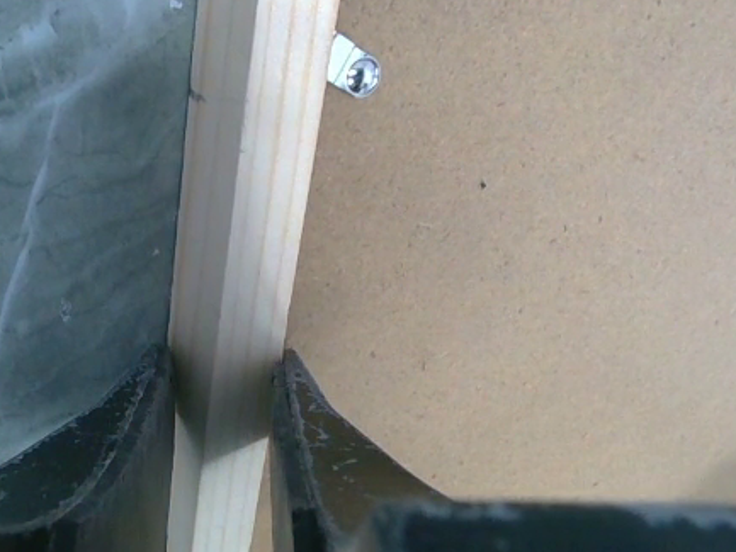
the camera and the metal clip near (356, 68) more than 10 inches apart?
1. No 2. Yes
1
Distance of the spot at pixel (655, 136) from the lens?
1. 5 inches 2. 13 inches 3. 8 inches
3
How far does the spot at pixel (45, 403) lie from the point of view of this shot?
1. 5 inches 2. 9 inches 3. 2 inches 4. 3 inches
1
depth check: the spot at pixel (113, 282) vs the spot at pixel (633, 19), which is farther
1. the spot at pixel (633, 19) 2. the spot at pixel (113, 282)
1
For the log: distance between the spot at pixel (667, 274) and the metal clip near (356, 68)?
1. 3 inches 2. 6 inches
2
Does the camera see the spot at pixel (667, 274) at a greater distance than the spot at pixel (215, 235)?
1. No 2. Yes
2
